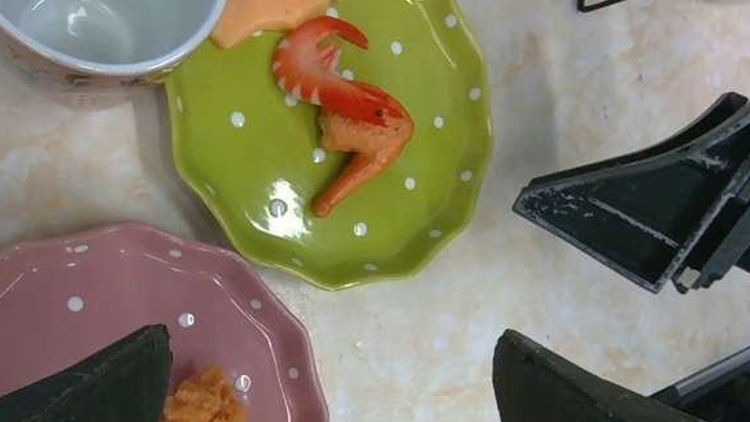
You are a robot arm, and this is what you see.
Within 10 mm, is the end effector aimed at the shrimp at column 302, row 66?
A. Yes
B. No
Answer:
B. No
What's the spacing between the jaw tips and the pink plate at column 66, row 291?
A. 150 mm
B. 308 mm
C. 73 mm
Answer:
A. 150 mm
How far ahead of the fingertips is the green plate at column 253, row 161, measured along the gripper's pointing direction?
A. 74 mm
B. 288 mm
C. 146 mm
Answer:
C. 146 mm
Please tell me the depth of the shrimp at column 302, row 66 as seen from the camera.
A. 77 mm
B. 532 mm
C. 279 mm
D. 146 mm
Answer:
C. 279 mm
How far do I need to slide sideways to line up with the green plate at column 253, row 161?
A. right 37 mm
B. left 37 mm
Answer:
B. left 37 mm
